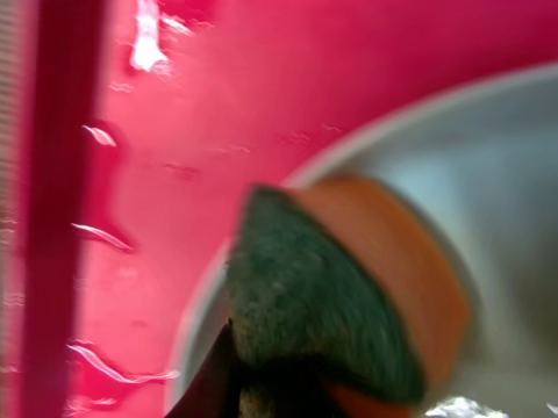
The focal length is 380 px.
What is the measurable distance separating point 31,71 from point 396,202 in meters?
0.096

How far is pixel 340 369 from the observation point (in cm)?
7.7

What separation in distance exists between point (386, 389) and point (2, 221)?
0.125 metres

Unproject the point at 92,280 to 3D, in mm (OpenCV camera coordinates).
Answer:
(-59, 23, 117)

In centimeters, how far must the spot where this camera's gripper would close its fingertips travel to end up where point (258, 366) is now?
2.5

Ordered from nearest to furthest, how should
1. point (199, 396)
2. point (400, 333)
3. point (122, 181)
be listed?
point (199, 396) → point (400, 333) → point (122, 181)

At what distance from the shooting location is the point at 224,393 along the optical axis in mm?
61

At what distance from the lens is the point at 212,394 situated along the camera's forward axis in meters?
0.060

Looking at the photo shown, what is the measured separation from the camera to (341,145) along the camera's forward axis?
0.313ft

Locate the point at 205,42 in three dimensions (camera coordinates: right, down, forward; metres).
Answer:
(-0.019, -0.042, 0.095)

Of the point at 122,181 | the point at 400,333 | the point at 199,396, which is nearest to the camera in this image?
the point at 199,396

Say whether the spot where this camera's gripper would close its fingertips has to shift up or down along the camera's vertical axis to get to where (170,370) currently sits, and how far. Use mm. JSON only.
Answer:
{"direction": "down", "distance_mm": 19}

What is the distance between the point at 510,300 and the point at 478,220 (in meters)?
0.023

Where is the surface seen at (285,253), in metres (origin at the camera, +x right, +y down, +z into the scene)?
(0.001, 0.009, 0.077)

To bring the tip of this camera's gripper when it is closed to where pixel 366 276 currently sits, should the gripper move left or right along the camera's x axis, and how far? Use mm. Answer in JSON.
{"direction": "right", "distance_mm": 25}

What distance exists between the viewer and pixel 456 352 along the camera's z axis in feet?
0.330

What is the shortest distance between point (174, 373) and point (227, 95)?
0.291 ft

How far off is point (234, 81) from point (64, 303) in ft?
0.287

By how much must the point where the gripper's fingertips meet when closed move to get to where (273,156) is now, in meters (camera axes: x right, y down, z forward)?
(0.004, -0.048, 0.005)

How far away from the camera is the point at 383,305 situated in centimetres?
8.3

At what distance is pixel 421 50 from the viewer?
0.292ft

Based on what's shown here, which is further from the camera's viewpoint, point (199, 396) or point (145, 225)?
point (145, 225)

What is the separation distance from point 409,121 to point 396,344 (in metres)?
0.051

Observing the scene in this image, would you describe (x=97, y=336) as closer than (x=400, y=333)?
No

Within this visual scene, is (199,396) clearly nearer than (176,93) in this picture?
Yes

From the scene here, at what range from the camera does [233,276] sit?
7.5cm

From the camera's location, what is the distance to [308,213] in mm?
84
